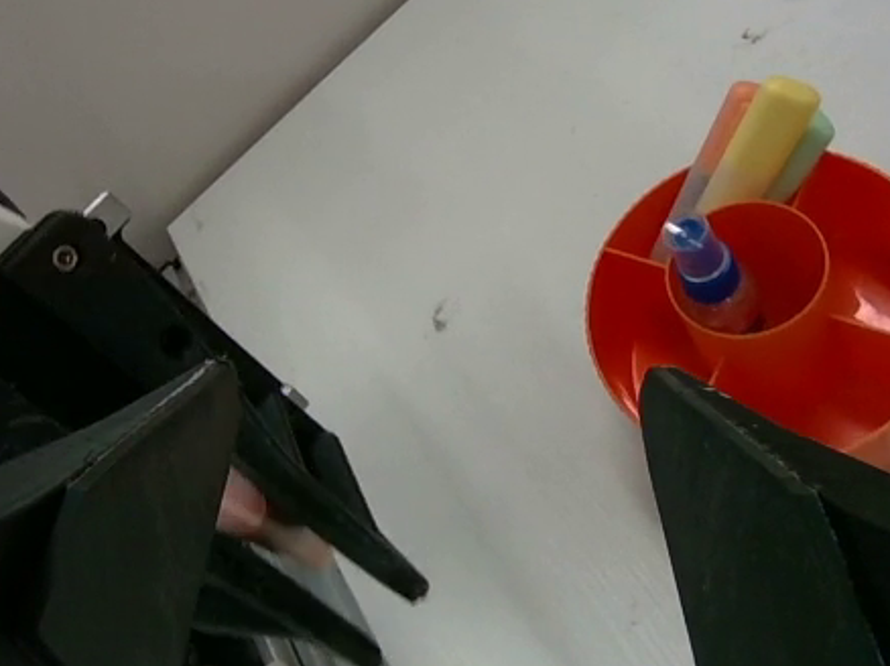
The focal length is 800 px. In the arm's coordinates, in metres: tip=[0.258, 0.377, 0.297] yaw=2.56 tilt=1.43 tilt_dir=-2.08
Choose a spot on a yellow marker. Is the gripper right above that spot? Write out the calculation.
Yellow marker: at (777, 120)
Going straight down, the gripper lands at: (721, 612)
Gap right in the image ≈ 0.075 m
Gap up in the image ≈ 0.157 m
Image right, in the arm's axes = (cos(yaw), sin(yaw)) = (cos(2.56), sin(2.56)) = (-0.836, 0.549)
Image up, in the arm's axes = (-sin(yaw), cos(yaw)) = (-0.549, -0.836)
Move = gap right × image right + gap up × image up = 0.075 × (-0.836, 0.549) + 0.157 × (-0.549, -0.836) = (-0.149, -0.090) m
Goal = tip + move = (0.258, 0.377) + (-0.149, -0.090) = (0.109, 0.287) m
Distance to move = √((-0.149)² + (-0.090)²) = 0.174 m
Lined up (within 0.02 m)? 0.174 ≥ 0.02, so no
